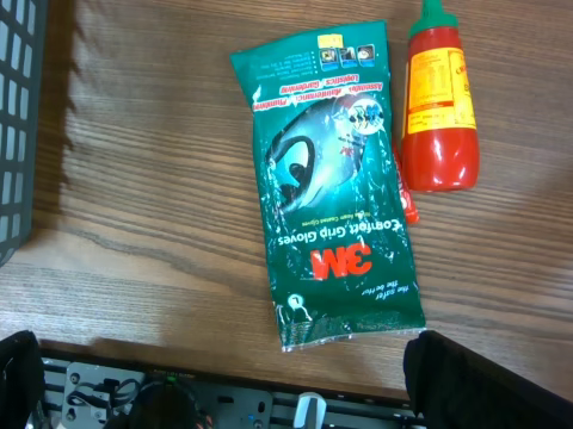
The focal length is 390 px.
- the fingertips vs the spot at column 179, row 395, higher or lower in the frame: higher
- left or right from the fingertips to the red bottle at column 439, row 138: right
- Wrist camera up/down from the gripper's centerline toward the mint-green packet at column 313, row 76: up
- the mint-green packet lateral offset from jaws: right by 2.9 in
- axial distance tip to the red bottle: 9.8 in
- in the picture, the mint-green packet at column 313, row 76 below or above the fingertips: above
